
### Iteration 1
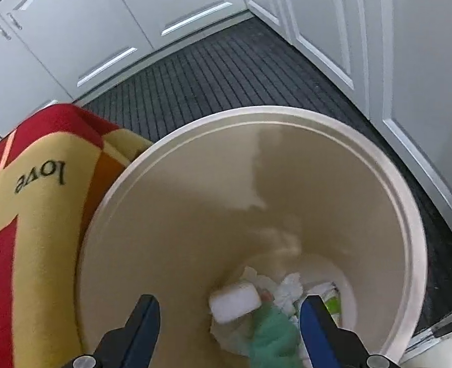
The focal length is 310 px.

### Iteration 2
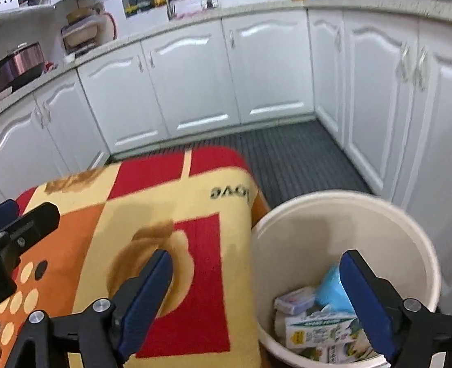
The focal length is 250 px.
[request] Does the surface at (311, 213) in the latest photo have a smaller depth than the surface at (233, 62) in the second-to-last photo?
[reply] Yes.
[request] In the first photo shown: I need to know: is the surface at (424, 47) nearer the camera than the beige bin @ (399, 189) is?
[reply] No.
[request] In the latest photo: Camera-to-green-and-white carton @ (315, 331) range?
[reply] 34cm.
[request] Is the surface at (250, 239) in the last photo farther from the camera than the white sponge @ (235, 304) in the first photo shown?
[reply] No.
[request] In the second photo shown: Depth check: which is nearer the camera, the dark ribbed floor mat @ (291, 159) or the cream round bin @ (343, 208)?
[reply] The cream round bin.
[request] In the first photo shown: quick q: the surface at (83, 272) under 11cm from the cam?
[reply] No.
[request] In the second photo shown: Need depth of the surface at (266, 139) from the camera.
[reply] 141cm.
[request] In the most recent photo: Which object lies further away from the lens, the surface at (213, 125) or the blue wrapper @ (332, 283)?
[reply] The surface at (213, 125).
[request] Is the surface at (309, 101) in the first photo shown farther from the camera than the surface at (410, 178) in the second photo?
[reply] Yes.
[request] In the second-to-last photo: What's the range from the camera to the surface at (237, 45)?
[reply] 120cm.
